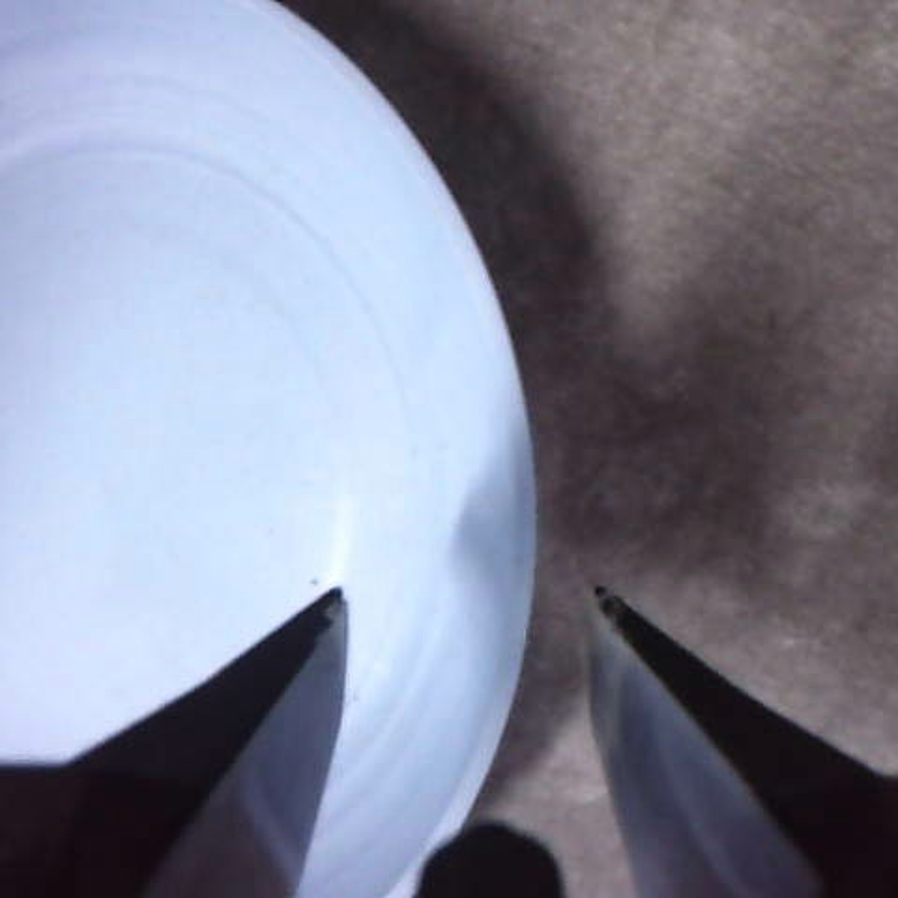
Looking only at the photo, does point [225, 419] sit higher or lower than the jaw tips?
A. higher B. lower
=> A.
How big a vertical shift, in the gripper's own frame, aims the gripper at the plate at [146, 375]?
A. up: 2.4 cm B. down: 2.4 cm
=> A.
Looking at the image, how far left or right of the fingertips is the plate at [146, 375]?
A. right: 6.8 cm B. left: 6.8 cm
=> B.
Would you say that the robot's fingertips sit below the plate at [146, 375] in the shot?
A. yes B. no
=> A.
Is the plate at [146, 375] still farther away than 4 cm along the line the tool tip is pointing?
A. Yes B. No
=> A.
